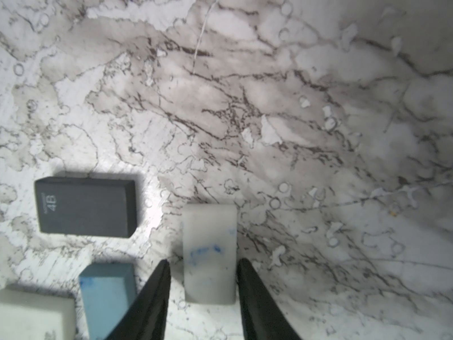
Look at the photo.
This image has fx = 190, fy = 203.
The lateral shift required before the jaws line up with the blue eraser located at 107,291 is 0.050 m left.
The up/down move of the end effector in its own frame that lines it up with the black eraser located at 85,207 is 0.031 m up.
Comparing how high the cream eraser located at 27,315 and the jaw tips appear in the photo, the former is lower.
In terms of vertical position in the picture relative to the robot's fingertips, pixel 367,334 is further down.
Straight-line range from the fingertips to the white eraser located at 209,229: 0.025 m.
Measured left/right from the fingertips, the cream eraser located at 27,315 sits 0.096 m left.
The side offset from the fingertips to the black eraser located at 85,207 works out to 0.057 m left.
